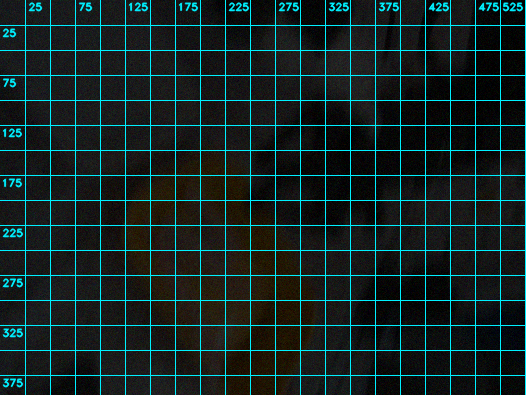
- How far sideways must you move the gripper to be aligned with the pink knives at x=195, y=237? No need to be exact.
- left 4 cm
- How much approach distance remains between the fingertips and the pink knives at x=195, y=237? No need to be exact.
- 22 cm
